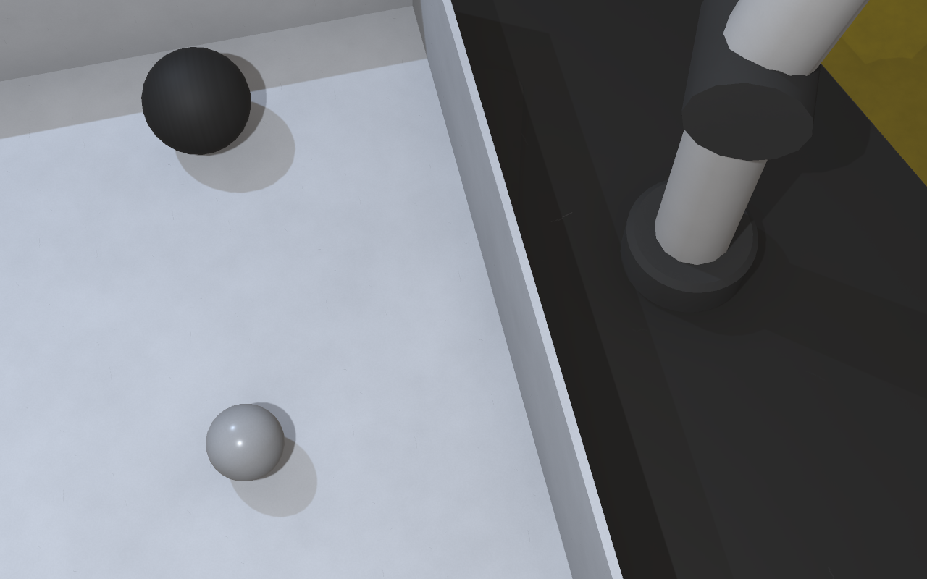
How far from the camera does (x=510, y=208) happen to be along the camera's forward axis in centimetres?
60.7

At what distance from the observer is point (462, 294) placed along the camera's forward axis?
0.715m

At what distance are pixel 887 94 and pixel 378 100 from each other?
1382mm

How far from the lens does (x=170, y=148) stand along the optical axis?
2.492ft

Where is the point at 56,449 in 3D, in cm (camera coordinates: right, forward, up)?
(-23.2, 66.9, -9.1)

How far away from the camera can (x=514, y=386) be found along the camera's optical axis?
689 mm

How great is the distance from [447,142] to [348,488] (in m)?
0.237

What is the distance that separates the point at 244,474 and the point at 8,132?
0.298 meters

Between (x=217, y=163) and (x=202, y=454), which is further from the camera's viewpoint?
(x=217, y=163)

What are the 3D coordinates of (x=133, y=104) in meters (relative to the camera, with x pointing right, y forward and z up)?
(-0.217, 0.774, 0.122)

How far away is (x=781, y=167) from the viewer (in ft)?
2.495

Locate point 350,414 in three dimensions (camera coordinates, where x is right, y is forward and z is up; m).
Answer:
(-0.066, 0.680, -0.072)

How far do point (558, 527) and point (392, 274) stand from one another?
18.5 centimetres

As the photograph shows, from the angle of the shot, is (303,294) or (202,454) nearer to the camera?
(202,454)

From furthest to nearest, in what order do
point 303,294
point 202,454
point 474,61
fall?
point 474,61 > point 303,294 > point 202,454

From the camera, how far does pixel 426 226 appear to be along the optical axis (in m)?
0.736

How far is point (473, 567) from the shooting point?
642 millimetres

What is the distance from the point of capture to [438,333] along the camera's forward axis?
70.3 centimetres

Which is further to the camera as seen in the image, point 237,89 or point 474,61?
point 474,61

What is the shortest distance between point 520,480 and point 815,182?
0.912 ft

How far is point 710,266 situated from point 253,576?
314mm

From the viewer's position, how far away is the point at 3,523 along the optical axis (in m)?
0.651

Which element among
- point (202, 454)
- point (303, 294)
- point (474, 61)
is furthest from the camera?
point (474, 61)
